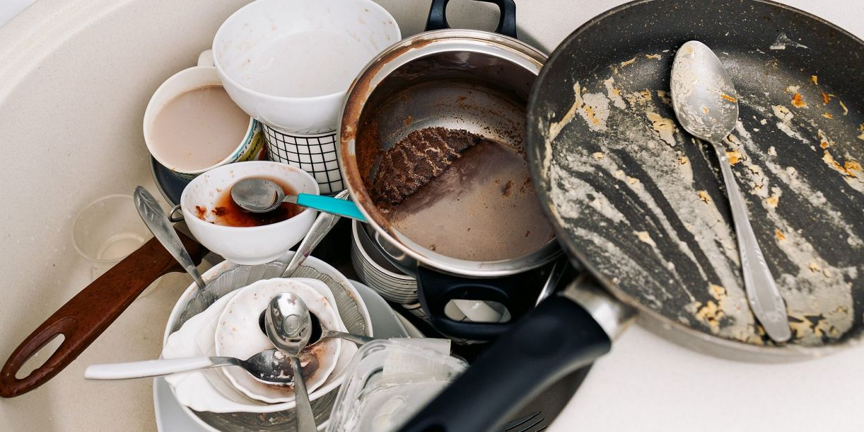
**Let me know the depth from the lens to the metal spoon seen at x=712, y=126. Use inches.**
20.6 inches

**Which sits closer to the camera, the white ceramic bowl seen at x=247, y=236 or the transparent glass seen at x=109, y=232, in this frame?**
the white ceramic bowl

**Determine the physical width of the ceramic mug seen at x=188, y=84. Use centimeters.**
8.9 centimeters

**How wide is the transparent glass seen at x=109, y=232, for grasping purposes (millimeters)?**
82 millimeters

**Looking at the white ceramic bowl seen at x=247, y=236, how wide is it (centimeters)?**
10.3 centimeters

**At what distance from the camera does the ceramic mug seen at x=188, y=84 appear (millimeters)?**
686 millimeters

